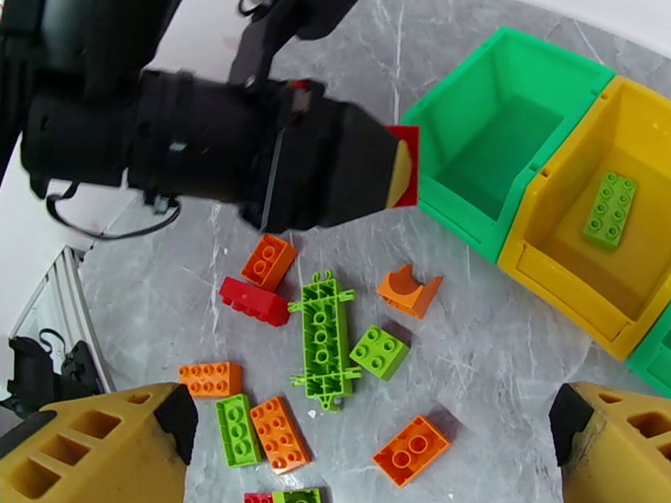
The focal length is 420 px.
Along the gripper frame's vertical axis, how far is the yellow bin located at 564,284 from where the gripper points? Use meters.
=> Down 0.078 m.
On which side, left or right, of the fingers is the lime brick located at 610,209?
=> Right.
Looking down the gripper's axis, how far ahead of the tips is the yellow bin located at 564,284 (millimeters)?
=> 145 mm.
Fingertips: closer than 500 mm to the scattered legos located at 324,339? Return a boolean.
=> True
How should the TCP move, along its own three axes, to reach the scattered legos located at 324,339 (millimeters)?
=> Left 38 mm, down 160 mm, forward 182 mm.
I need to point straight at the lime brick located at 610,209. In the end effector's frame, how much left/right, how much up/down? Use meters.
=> Right 0.191 m, down 0.053 m.
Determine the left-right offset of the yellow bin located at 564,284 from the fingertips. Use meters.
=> Right 0.128 m.
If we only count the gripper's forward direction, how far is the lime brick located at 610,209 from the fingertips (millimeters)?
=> 204 mm.
